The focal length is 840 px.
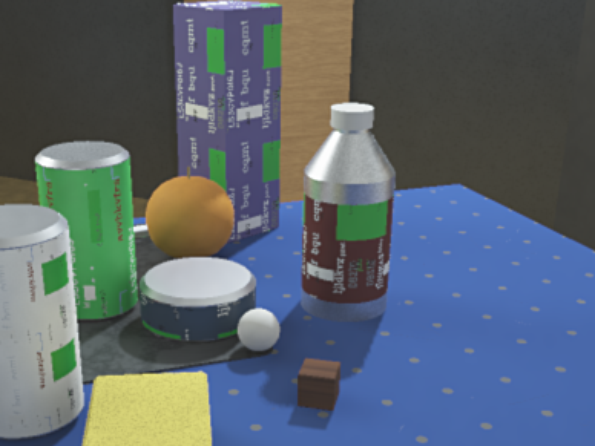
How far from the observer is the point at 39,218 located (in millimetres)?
453

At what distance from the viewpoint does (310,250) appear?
24.39 inches

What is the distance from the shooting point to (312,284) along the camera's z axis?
2.053 feet

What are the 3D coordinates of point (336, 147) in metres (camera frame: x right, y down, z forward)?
(0.027, -0.053, 0.598)

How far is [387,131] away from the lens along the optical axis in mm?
2905

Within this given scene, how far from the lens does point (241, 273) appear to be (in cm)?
61.1

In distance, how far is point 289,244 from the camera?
0.78 meters

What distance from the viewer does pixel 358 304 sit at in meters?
0.62

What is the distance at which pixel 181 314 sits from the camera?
0.57 meters

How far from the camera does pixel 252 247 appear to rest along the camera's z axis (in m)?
0.77
